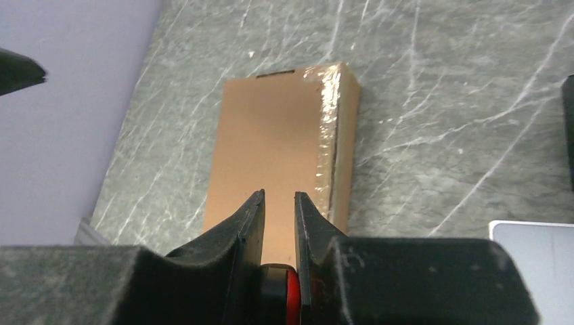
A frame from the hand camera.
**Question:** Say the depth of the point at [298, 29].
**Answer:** Approximately 45.1 cm.

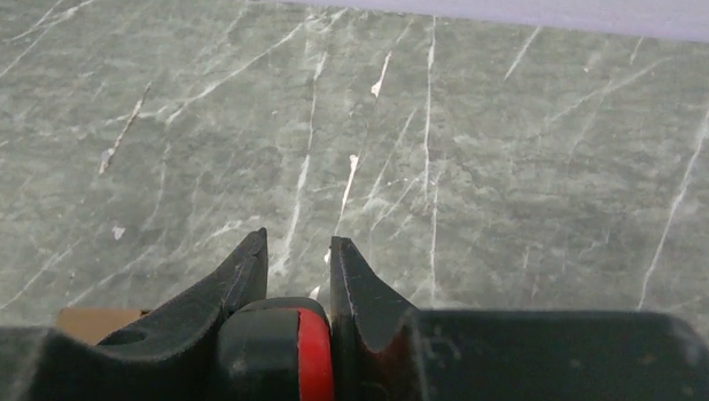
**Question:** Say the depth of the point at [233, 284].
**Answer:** Approximately 10.2 cm.

